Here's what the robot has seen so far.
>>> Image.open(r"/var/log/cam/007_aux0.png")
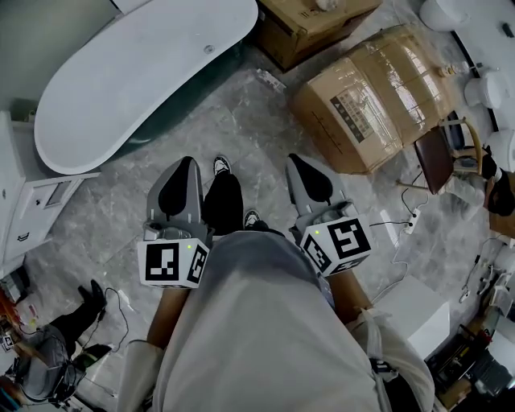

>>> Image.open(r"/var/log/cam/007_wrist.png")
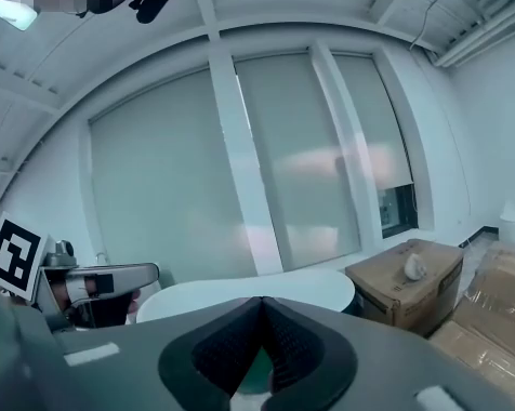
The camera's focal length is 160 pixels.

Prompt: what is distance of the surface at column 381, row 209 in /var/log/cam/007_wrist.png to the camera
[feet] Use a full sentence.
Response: The camera is separated from the surface at column 381, row 209 in /var/log/cam/007_wrist.png by 5.1ft.

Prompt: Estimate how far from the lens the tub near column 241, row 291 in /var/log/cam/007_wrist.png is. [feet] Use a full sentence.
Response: From where the picture was taken, the tub near column 241, row 291 in /var/log/cam/007_wrist.png is about 3.8ft away.

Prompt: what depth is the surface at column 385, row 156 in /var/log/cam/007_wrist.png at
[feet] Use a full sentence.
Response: The camera is separated from the surface at column 385, row 156 in /var/log/cam/007_wrist.png by 4.7ft.

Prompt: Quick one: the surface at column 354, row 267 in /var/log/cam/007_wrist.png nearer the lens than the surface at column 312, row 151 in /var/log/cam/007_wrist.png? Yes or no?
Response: Yes

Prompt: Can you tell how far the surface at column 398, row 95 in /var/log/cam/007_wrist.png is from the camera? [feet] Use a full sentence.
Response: The photo places the surface at column 398, row 95 in /var/log/cam/007_wrist.png at a depth of 4.3ft.

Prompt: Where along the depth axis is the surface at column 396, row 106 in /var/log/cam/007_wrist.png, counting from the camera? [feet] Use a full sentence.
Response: From where the picture was taken, the surface at column 396, row 106 in /var/log/cam/007_wrist.png is about 4.6ft away.

